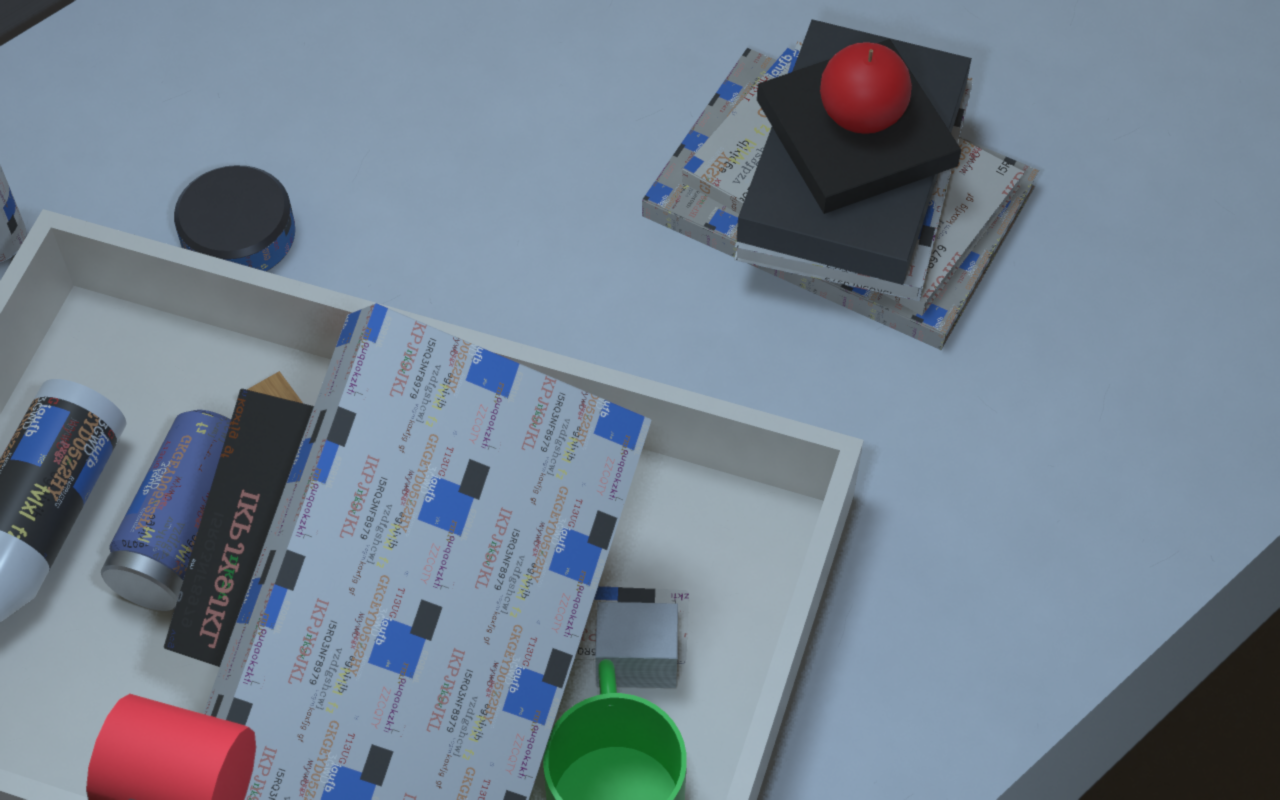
In reality, the can at [236, 217] is 0.09 m wide.
